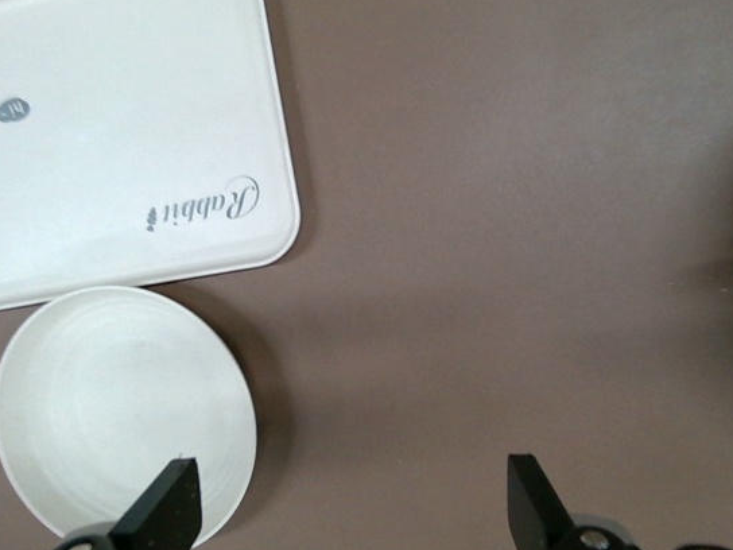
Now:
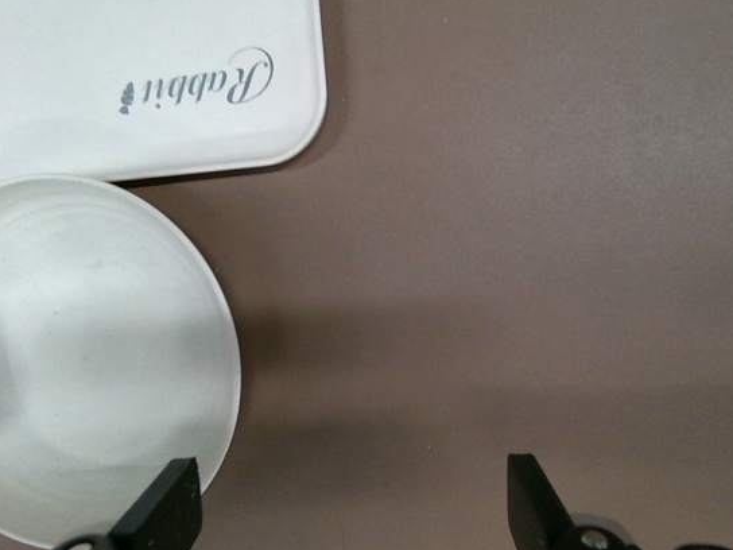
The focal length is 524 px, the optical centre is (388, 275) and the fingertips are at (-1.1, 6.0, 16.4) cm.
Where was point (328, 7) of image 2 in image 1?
[295, 143]
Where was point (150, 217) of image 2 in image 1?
[178, 312]
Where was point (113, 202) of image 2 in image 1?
[149, 301]
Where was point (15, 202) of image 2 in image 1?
[76, 305]
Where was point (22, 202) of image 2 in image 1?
[80, 304]
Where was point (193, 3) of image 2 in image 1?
[194, 145]
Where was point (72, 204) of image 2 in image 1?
[117, 302]
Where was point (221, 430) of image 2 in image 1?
[243, 464]
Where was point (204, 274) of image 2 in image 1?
[221, 348]
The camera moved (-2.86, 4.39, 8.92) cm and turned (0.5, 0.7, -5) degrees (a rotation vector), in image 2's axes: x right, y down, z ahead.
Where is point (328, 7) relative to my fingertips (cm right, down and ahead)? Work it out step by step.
In image 1: (295, 143)
Lens distortion: small
Without the rotation = (295, 143) rotated by (-0.5, -0.7, 5) degrees = (300, 140)
Disparity in y = 140 - 7 = 133 px
Pixels from centre = 140 - 275 = -135 px
Depth = (focal length × move down - pixels from centre × move ahead) / disparity = (524 × 4.39 - (-135) × 8.92) / 133 = (2300.36 - (-1204.2)) / 133 = 3504.56 / 133 = 26.4 cm
Right of the camera ≈ -3.1 cm
Down from the camera ≈ -13.7 cm
Offset = (right, down, depth) - fingertips = (-3.1, -13.7, 26.4) - (-1.1, 6.0, 16.4) = (-2.0, -19.7, 10.0) cm
Between the fingers? no
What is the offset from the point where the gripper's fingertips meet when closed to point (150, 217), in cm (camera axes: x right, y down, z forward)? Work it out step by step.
In image 1: (178, 312)
Lens distortion: small
Without the rotation = (178, 312) rotated by (-0.5, -0.7, 5) degrees = (168, 298)
Disparity in y = 298 - 217 = 81 px
Pixels from centre = 298 - 275 = 23 px
Depth = (focal length × move down - pixels from centre × move ahead) / disparity = (524 × 4.39 - 23 × 8.92) / 81 = (2300.36 - 205.16) / 81 = 2095.2 / 81 = 25.9 cm
Right of the camera = (x - centre x) × depth / focal length = (150 - 388) × 25.9 / 524 = -11.8 cm
Down from the camera = (y - centre y) × depth / focal length = (217 - 275) × 25.9 / 524 = -2.9 cm
Offset = (right, down, depth) - fingertips = (-11.8, -2.9, 25.9) - (-1.1, 6.0, 16.4) = (-10.7, -8.9, 9.5) cm
Between the fingers? no
